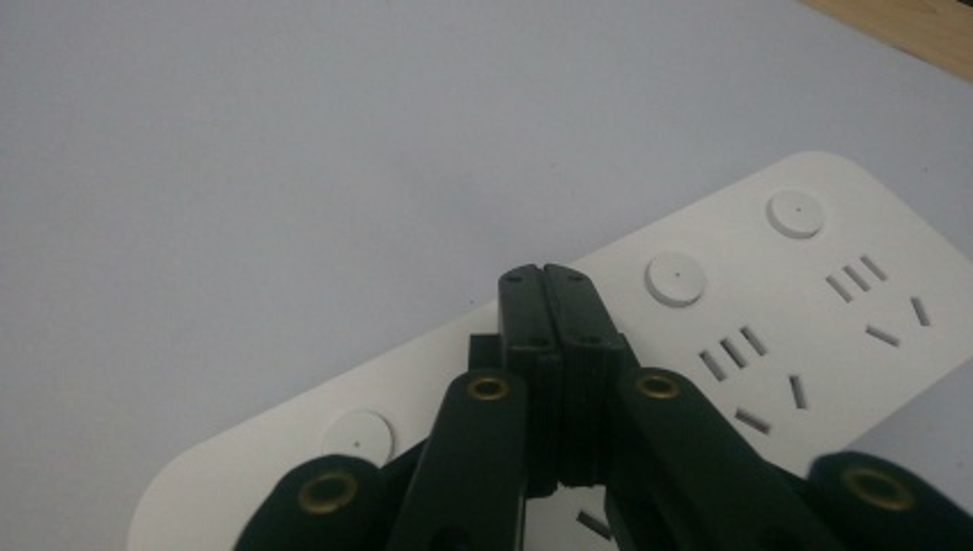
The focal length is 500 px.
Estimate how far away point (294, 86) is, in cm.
19.8
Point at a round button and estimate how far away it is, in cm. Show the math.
Pixel: (675, 278)
Edge pixels: (645, 280), (705, 280)
Size in pixels = 705 - 645 = 60 px
Real size ≈ 1.5 cm
Distance from the camera = focal length · real size / size in pixels = 500 · 1.5 / 60 = 12.5 cm
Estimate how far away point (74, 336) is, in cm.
14.6
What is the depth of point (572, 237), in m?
0.167
